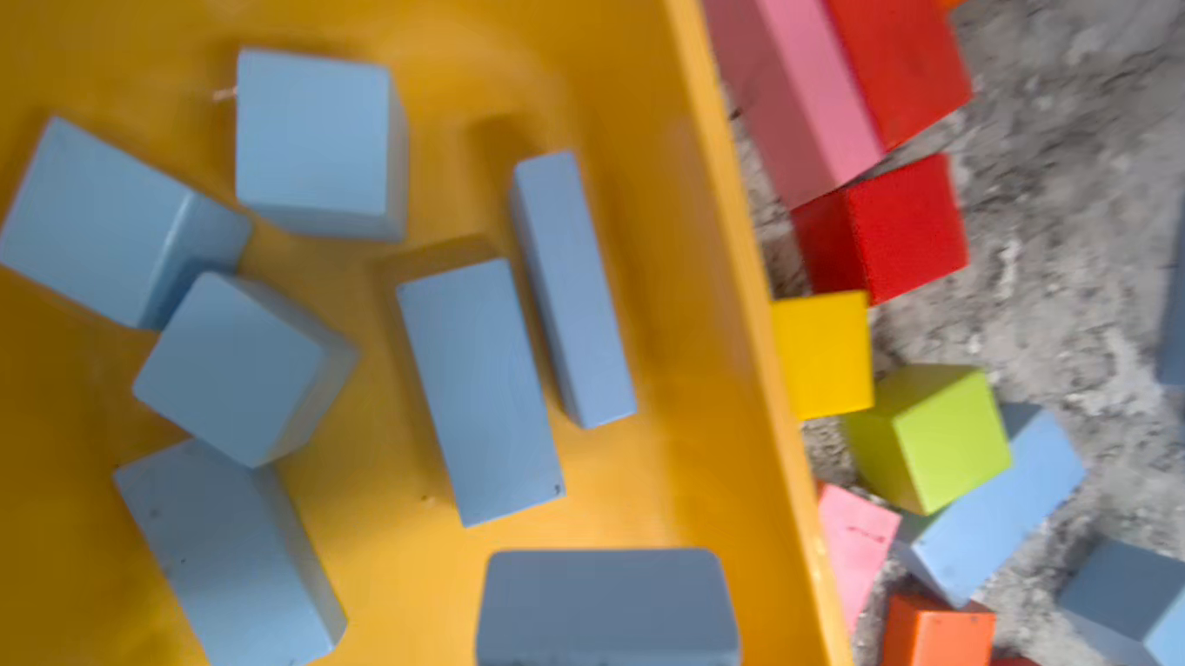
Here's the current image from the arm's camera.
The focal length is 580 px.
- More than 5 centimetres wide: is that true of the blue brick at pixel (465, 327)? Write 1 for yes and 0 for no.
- 0
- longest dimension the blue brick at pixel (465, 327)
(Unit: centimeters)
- 5.8 centimetres, roughly.
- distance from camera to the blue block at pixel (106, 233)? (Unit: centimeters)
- I'd estimate 11.6 centimetres.
